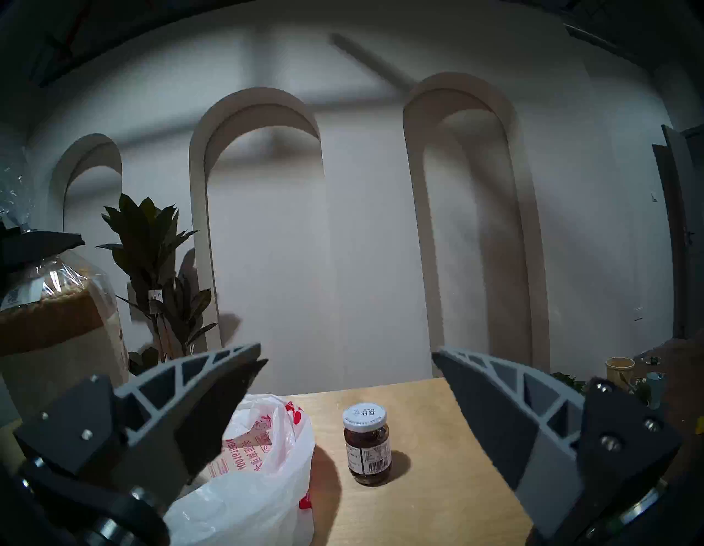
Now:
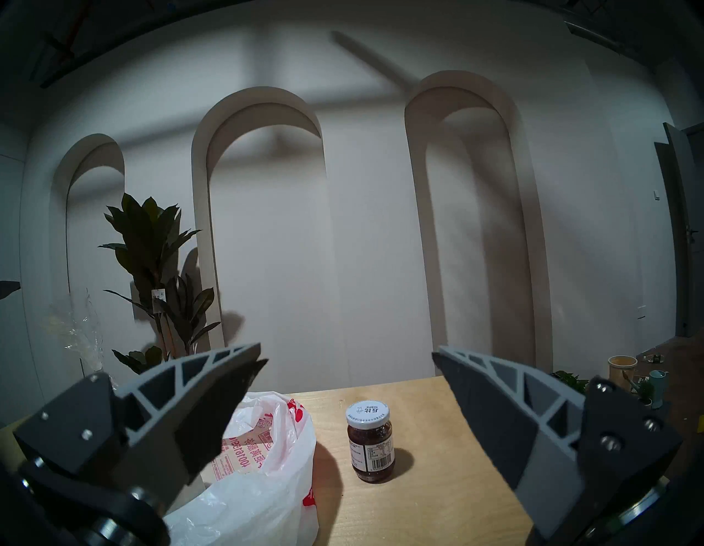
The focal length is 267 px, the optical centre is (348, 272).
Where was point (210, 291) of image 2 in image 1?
[207, 292]
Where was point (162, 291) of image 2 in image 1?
[159, 292]
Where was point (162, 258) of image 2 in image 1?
[159, 259]
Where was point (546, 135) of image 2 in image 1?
[544, 137]
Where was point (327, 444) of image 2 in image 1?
[326, 446]
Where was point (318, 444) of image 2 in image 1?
[317, 446]
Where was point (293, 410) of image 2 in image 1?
[291, 412]
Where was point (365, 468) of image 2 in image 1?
[362, 471]
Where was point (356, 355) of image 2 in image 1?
[353, 356]
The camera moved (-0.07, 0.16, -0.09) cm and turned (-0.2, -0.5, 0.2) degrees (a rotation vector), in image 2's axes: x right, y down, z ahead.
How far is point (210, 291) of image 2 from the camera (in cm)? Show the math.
Match in image 1: (207, 292)
Lens distortion: small
With the camera's turn undone = (207, 292) rotated by (0.2, 0.5, -0.2) degrees = (210, 291)
Parallax in x = 210 - 210 = 0 px, too small to triangulate
Estimated depth ≈ 141.4 cm
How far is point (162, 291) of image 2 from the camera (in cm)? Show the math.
Match in image 1: (159, 292)
Lens distortion: too large to triangulate
Estimated depth ≈ 135.3 cm
